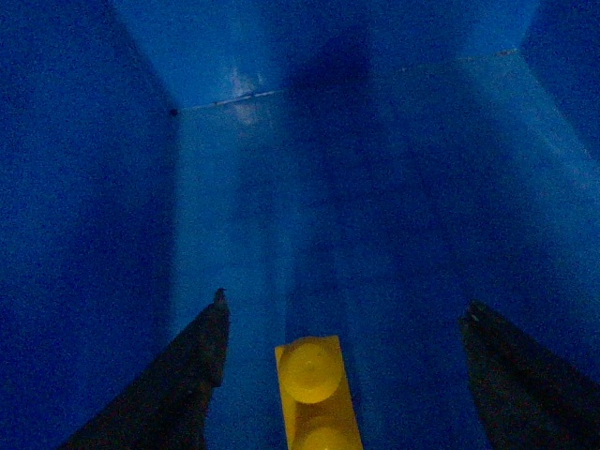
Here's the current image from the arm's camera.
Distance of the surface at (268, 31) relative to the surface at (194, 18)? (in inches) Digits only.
2.1

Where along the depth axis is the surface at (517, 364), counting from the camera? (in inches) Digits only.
3.1

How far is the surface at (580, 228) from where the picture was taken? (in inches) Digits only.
9.4

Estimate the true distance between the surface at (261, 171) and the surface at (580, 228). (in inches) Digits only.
8.7

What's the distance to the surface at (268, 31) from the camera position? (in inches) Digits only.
11.0

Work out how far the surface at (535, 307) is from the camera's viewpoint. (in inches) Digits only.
8.7

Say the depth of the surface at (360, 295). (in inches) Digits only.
9.2

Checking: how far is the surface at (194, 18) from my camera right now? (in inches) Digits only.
10.4

